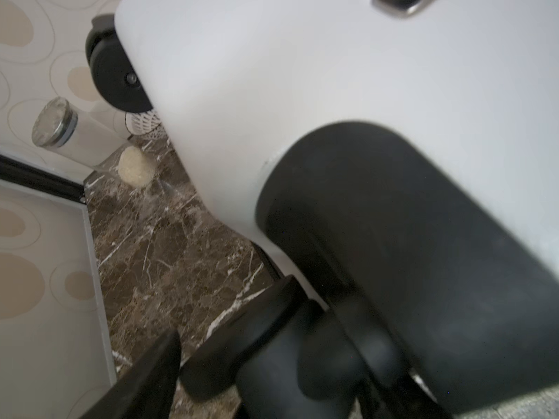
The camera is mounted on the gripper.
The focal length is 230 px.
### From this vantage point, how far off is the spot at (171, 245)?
0.36 m

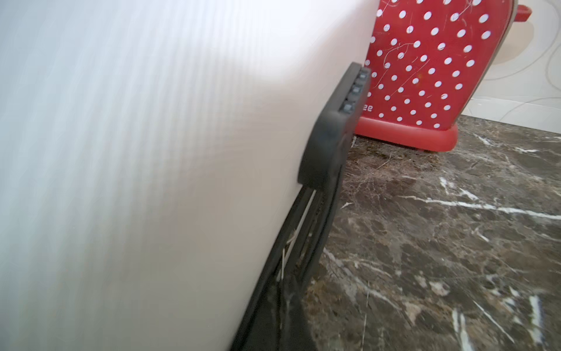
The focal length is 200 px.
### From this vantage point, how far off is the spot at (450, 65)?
0.22 m

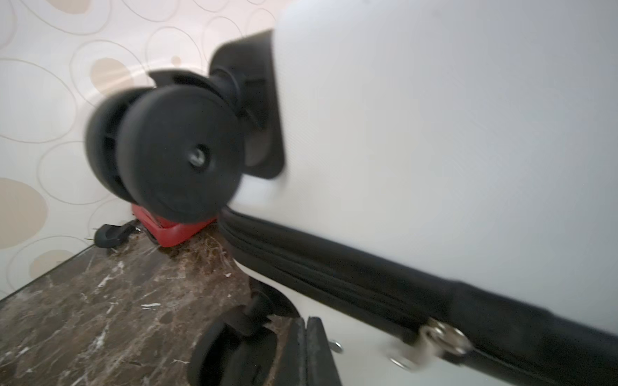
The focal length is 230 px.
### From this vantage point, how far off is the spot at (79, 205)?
0.41 m

